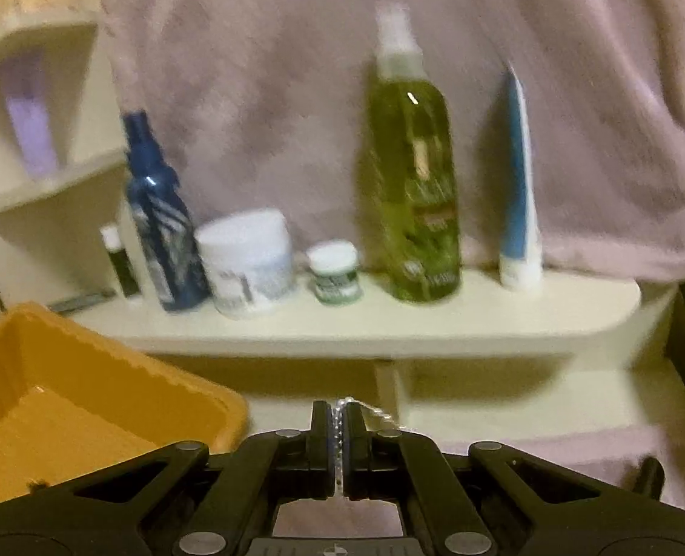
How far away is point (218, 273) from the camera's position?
29.2 cm

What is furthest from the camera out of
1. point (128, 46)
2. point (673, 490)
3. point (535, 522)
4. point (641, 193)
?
point (128, 46)

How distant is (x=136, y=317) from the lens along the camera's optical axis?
33.7 centimetres

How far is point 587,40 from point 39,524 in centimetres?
32.1

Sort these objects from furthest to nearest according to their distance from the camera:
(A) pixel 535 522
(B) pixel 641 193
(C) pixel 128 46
(C) pixel 128 46 > (B) pixel 641 193 > (A) pixel 535 522

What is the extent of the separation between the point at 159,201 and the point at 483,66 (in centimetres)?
23.5

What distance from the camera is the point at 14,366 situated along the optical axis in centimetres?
28.6

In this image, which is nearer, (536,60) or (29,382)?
(536,60)

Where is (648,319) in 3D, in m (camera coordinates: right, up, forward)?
(0.252, -0.030, 0.305)

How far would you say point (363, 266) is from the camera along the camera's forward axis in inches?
12.93

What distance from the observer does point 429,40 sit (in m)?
0.249

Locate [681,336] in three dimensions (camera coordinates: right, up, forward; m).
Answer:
(0.287, -0.044, 0.298)

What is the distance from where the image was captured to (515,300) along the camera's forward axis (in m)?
0.268

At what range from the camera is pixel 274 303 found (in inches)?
11.95

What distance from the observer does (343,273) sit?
29.2cm

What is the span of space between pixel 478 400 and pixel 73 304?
371 millimetres

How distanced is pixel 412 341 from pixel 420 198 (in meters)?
0.083

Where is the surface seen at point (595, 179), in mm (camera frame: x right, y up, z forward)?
(169, 68, 261)

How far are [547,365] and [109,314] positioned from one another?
37.6cm

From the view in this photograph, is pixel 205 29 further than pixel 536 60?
Yes

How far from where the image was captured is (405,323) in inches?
10.52

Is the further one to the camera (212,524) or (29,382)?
(29,382)

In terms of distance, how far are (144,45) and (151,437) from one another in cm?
30.5
